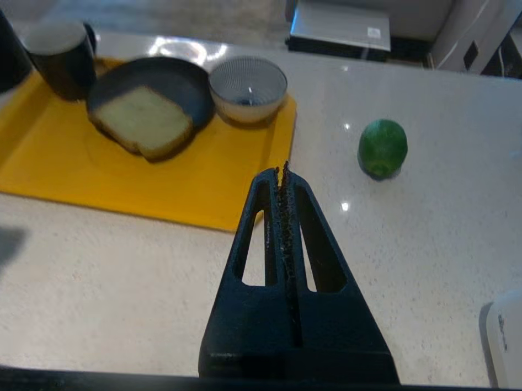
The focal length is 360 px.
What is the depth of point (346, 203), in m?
0.484
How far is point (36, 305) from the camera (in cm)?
39.5
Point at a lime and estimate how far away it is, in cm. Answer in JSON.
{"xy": [382, 148], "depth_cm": 47.2}
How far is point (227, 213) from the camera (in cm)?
46.9
